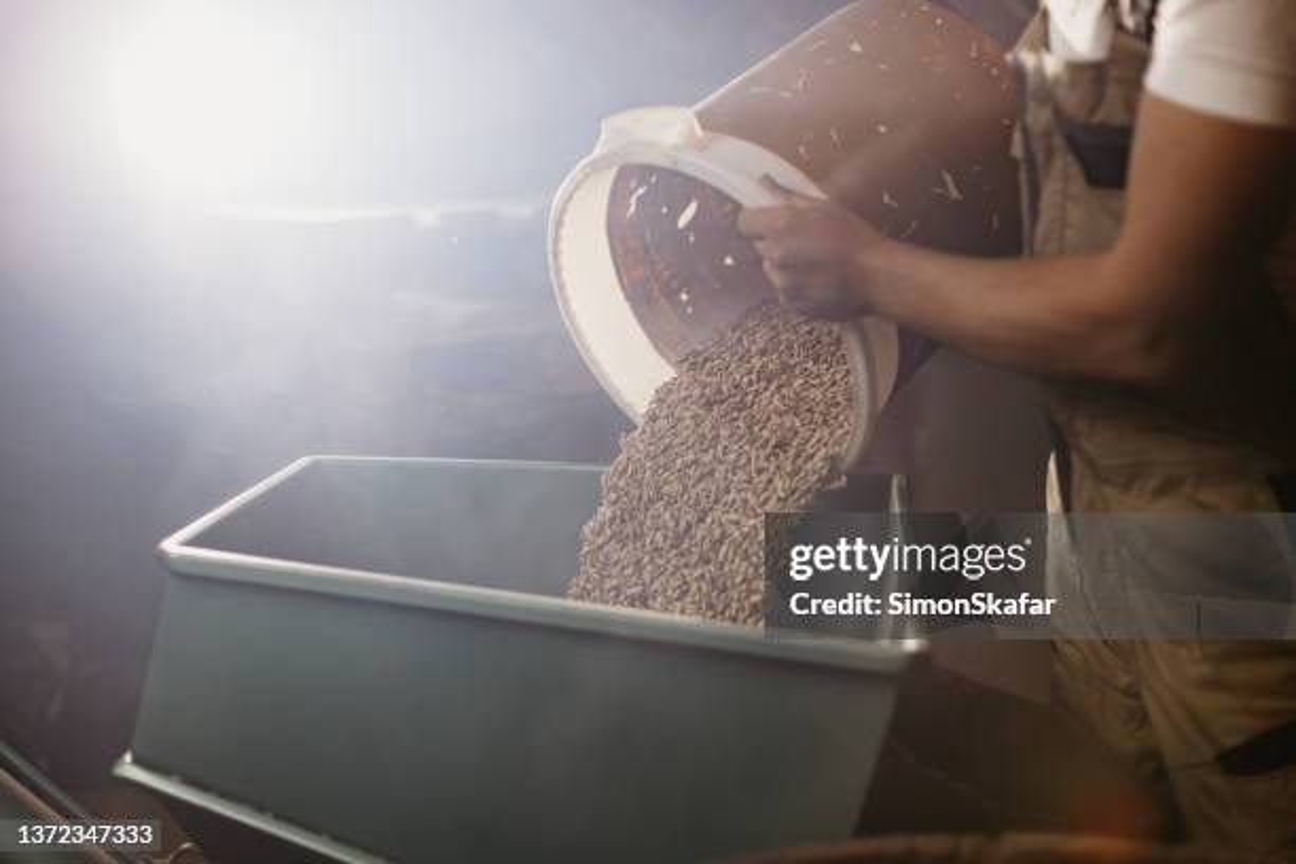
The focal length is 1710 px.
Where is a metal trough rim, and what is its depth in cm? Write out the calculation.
Position in the image: (496, 596)
Edges: (178, 532), (909, 659)
Size in the image = √((909 − 178)² + (659 − 532)²) = 742 px
Physical size ≈ 54.0 cm
Distance = focal length × physical size / size in the image = 1710 × 54.0 / 742 = 124.4 cm
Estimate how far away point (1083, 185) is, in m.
1.206
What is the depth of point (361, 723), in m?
1.342
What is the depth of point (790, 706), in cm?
117.0
